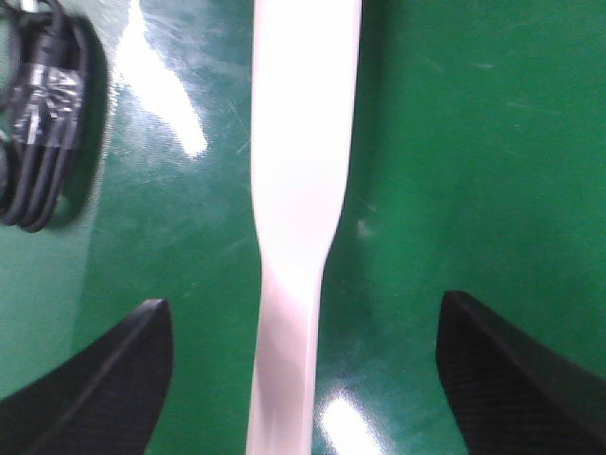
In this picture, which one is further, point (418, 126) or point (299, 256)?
point (418, 126)

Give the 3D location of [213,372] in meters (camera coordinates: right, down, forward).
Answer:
(-0.048, 0.086, 0.251)

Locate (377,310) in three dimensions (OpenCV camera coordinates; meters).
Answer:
(0.039, 0.052, 0.244)

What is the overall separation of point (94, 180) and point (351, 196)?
0.130 metres

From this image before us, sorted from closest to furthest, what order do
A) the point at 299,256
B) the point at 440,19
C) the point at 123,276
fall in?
the point at 299,256, the point at 440,19, the point at 123,276

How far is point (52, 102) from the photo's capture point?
21.2 centimetres

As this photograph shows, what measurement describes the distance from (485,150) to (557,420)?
7.06 inches

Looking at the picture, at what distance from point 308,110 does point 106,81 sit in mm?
115

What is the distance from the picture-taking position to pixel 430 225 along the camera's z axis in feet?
0.775

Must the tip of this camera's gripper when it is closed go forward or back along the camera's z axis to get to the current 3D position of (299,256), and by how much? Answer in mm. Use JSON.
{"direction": "forward", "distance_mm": 59}

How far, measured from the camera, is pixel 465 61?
0.737 ft

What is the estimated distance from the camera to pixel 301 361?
180 millimetres

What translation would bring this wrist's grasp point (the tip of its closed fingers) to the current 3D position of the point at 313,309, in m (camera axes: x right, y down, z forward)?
(0.004, 0.008, 0.062)

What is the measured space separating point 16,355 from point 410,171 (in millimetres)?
228

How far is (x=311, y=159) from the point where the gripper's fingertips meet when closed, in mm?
74

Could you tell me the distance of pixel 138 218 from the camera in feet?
0.782

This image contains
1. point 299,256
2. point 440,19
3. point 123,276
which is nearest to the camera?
point 299,256

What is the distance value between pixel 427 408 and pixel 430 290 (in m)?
0.066

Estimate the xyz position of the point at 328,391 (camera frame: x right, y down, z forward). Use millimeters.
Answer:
(13, 97, 253)

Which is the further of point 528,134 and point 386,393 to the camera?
point 386,393

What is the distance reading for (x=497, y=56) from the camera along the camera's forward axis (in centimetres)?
22.4

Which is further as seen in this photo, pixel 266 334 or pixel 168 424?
pixel 168 424

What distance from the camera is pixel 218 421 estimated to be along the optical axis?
256 mm

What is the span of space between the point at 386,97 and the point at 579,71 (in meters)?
0.092

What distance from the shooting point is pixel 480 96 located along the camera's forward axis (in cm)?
22.7

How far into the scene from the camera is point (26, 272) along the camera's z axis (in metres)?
0.244

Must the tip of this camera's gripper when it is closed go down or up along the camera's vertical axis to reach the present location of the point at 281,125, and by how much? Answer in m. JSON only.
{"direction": "up", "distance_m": 0.062}
